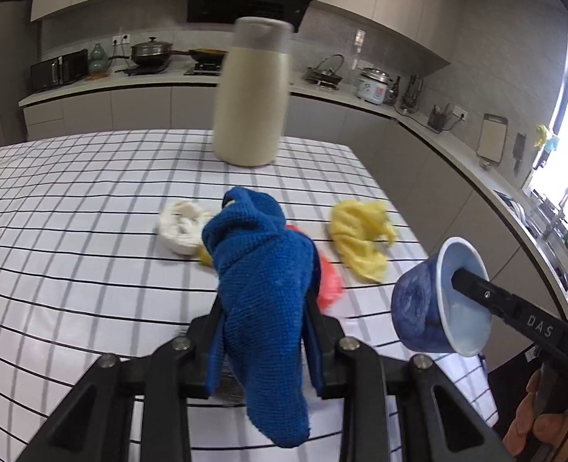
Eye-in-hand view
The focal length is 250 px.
Comparing how far the cup at column 427, row 305 and the surface at column 144, row 89 are from the camera, the nearer is the cup at column 427, row 305.
distance from the checked table at column 65, row 240 to the orange-red scrap at column 328, row 281 is roughly thirty-two centimetres
Checking the orange-red scrap at column 328, row 281 against the surface at column 102, row 98, the farther from the camera turns out to be the surface at column 102, row 98.
Relative to the camera, the tall cream jug at column 250, row 96 sits at a depth of thirty-five centimetres.
Looking at the yellow cloth at column 361, row 235 and the white crumpled tissue at column 183, row 227, the one further back is the yellow cloth.
The distance from the camera to the surface at column 250, row 302 is nine centimetres.
